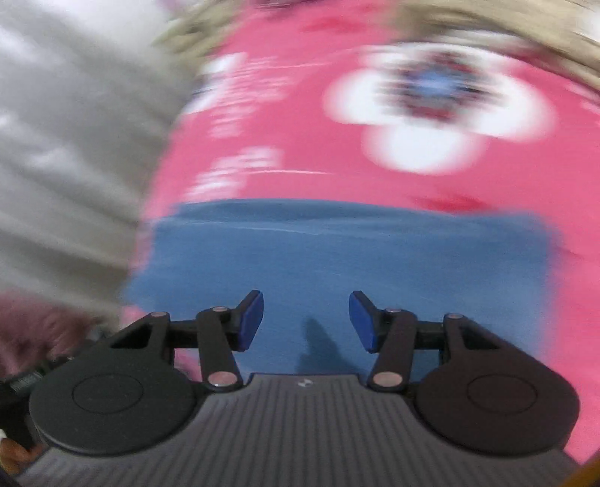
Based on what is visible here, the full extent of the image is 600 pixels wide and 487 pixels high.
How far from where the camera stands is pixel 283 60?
41.2 centimetres

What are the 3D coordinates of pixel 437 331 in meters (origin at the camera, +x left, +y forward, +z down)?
(-0.044, 0.080, 0.033)

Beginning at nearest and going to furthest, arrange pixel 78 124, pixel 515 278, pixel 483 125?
pixel 515 278 < pixel 483 125 < pixel 78 124

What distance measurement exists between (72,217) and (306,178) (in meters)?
1.168

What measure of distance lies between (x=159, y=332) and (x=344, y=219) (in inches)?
7.67

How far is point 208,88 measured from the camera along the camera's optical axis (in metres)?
0.517

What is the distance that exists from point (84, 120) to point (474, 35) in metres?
1.398

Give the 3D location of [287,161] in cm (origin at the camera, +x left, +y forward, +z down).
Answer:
(2.0, 31.8, -8.1)

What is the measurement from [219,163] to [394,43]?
1.001 ft

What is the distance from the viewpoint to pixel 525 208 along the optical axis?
0.578 feet

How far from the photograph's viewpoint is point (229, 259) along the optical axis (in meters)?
0.280

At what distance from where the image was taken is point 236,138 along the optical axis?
15.14 inches

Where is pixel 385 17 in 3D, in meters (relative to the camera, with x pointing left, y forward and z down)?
(-0.131, 0.336, -0.344)

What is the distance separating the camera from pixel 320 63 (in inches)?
14.24

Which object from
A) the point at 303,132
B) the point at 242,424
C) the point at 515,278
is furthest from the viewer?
the point at 303,132

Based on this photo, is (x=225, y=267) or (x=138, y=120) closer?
(x=225, y=267)

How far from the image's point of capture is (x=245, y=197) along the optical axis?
332mm

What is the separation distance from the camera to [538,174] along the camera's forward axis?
0.575 ft

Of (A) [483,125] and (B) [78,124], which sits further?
(B) [78,124]

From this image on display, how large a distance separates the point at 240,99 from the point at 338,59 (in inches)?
7.01

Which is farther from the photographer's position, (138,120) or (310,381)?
(138,120)

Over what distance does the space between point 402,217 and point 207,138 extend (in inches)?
13.72

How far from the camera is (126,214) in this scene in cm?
110.9
